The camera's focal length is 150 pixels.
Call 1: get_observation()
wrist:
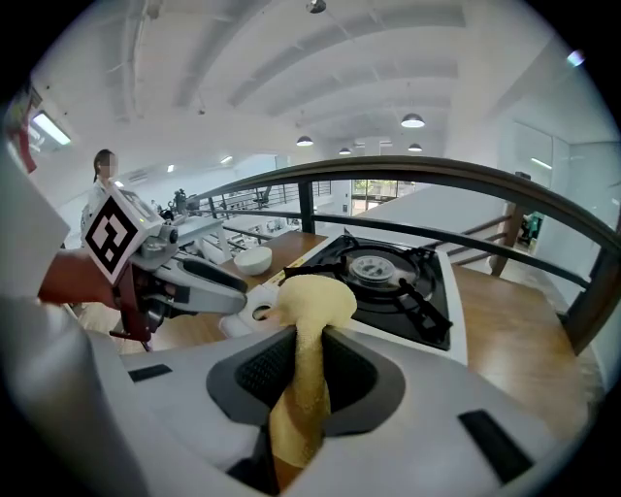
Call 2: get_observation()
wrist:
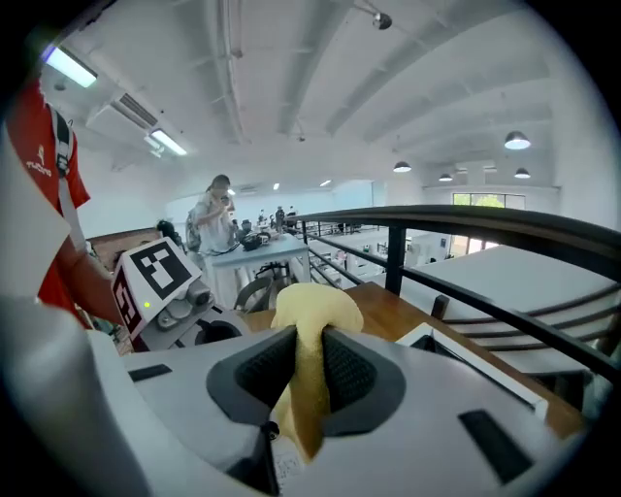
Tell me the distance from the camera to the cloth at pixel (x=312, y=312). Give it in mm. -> That's 105 millimetres.
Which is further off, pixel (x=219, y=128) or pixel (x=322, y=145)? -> It's pixel (x=322, y=145).
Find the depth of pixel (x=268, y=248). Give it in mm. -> Pixel (x=268, y=248) sits about 1314 millimetres away.
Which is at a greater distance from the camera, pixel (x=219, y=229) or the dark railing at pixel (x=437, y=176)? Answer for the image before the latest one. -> Pixel (x=219, y=229), I'd say.
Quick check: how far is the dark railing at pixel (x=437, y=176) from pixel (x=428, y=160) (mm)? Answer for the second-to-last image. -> About 52 millimetres apart.
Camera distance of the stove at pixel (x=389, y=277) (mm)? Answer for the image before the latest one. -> 192 millimetres from the camera.
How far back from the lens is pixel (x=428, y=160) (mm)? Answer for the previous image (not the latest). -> 308 millimetres from the camera.
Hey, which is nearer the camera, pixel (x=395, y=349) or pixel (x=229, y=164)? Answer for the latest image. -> It looks like pixel (x=395, y=349) is nearer.
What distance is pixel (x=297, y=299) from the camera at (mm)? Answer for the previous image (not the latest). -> Roughly 112 millimetres from the viewpoint.
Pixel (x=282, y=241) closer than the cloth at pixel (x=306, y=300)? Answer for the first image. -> no
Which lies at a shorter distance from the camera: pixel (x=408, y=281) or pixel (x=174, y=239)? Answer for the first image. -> It's pixel (x=174, y=239).
